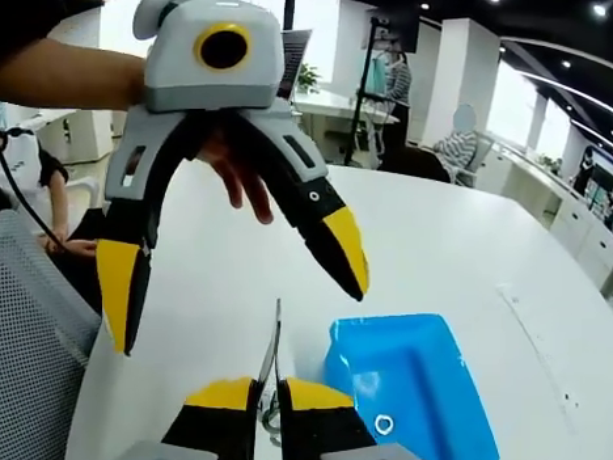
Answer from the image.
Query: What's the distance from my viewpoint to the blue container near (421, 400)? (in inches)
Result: 8.4 inches
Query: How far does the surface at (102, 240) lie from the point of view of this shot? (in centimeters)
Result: 10.0 centimeters
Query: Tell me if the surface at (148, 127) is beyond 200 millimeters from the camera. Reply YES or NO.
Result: NO
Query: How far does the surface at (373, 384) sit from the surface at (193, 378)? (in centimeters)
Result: 16.7 centimeters
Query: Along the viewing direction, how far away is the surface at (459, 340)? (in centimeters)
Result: 28.8 centimeters
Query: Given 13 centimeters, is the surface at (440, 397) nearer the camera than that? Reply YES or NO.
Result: NO
